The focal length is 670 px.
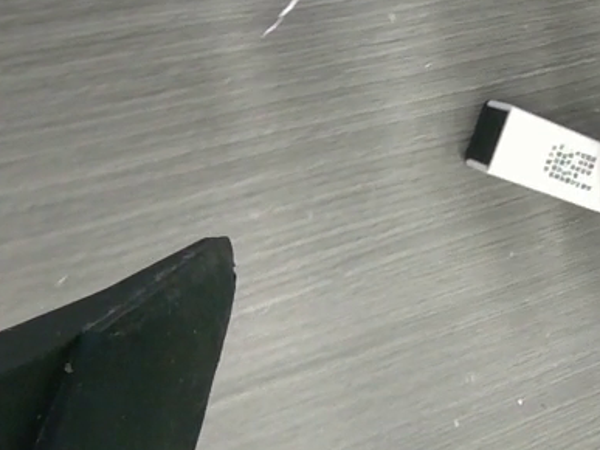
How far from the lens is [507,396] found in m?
0.322

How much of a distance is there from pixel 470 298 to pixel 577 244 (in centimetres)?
6.0

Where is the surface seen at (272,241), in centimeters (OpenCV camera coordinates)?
(-1.0, 0.6, 27.6)

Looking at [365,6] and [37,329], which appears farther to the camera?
[365,6]

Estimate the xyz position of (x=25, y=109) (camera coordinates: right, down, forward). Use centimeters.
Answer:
(-9.0, -4.0, 24.7)

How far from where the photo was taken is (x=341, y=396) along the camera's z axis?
0.992 ft

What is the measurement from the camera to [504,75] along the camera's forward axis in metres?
0.276

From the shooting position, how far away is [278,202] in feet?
0.894

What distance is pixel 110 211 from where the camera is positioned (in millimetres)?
262

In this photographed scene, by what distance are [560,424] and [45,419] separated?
11.99 inches

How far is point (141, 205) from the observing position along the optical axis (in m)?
0.263

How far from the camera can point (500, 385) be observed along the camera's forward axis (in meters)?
0.318

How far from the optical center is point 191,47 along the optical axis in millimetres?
250

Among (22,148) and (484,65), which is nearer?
(22,148)

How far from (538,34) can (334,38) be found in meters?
0.092

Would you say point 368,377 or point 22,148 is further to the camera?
point 368,377

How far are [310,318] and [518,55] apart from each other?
144 millimetres

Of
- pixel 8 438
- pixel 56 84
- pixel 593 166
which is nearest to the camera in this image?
pixel 8 438

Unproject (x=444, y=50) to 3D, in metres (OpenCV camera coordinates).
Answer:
(0.060, -0.072, 0.268)

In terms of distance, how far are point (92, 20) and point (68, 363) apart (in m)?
0.178

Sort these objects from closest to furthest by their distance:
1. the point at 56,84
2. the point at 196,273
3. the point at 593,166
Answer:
the point at 196,273, the point at 56,84, the point at 593,166

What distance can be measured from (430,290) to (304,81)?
0.108 metres

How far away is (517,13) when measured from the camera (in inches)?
10.61
